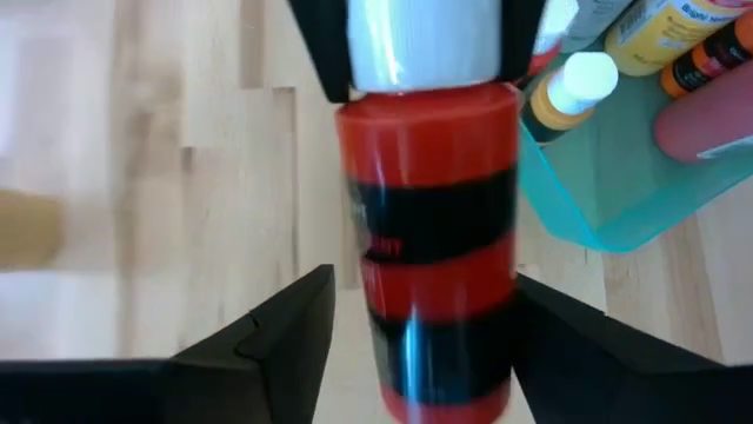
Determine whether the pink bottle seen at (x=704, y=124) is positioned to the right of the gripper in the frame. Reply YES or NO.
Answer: YES
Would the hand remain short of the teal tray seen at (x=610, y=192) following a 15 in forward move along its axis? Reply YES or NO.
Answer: NO
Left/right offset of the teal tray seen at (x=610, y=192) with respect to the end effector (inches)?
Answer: right: 6 in
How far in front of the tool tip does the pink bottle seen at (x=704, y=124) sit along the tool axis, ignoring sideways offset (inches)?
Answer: 6 in
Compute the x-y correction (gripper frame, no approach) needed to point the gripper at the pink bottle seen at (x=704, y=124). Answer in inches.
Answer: right: 8 in, up: 1 in
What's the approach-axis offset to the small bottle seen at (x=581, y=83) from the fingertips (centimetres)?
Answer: 10 cm
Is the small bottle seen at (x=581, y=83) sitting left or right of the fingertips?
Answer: right
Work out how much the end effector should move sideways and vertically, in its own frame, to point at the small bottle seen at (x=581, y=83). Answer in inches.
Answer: right: 4 in, up: 2 in
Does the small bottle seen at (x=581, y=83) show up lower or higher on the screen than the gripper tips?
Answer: higher
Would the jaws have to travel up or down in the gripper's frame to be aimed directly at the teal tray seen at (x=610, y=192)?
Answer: down
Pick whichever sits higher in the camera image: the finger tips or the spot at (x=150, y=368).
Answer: the finger tips
